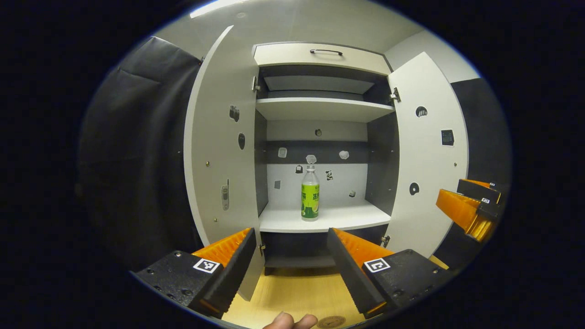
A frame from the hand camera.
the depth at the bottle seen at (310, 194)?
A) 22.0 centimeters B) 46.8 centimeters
B)
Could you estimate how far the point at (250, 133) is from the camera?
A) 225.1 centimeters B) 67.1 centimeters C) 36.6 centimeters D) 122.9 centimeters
C)
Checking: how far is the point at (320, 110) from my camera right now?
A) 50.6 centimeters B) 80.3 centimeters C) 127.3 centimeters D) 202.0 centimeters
A)
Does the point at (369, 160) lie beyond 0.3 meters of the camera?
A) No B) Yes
B)
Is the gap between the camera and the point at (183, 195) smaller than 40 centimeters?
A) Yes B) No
B)
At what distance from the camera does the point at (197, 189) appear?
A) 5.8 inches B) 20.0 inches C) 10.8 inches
A)
